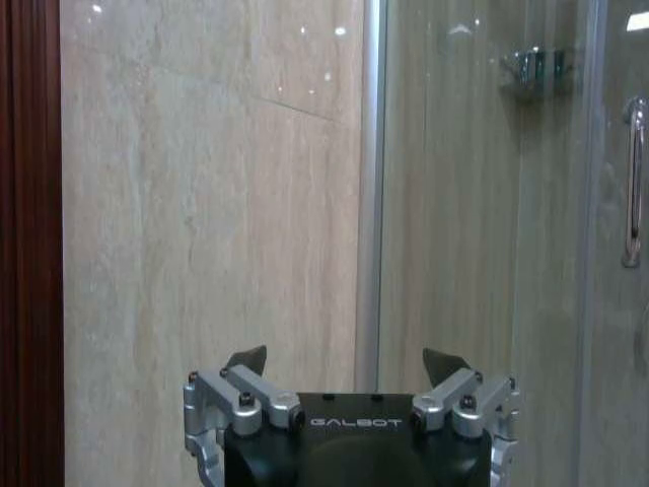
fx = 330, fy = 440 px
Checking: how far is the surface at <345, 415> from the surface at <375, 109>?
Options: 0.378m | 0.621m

0.621m

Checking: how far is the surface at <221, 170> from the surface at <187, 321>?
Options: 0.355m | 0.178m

0.178m

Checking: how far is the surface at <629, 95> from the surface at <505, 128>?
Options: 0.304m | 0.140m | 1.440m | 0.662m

0.140m

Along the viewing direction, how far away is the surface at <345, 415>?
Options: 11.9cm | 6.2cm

11.9cm

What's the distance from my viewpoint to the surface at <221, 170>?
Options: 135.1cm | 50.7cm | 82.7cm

50.7cm

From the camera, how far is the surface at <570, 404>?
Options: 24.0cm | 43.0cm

43.0cm

